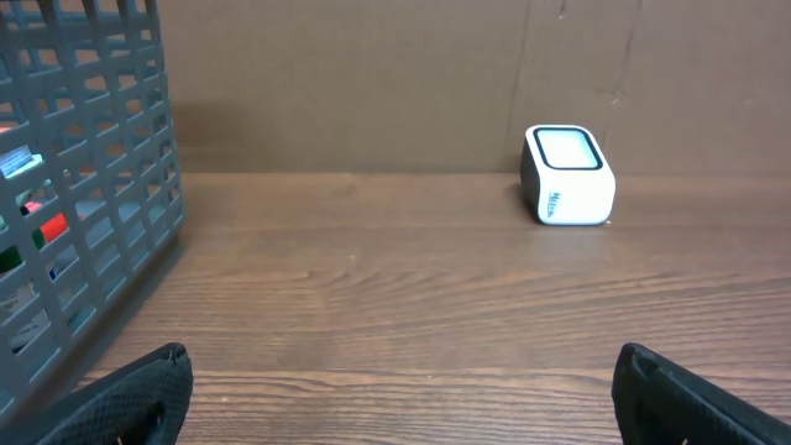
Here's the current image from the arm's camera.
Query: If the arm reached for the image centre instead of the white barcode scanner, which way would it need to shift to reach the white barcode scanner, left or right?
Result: Right.
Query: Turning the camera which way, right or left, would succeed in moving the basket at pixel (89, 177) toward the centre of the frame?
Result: Left.
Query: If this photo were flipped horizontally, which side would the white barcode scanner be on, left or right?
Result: Left.
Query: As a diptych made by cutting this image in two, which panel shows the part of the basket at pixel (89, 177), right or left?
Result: Left.
